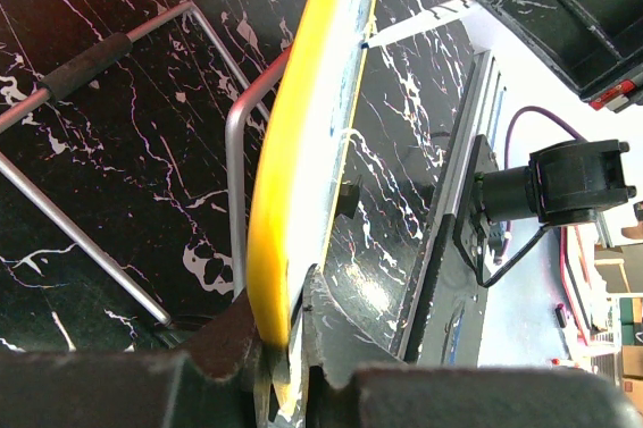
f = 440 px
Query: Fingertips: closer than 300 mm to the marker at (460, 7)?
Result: yes
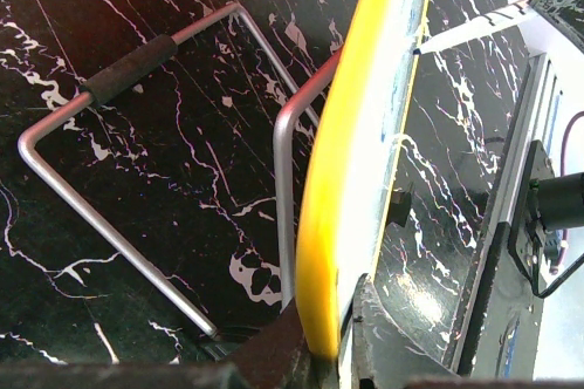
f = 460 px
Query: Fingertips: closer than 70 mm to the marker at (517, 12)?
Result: no
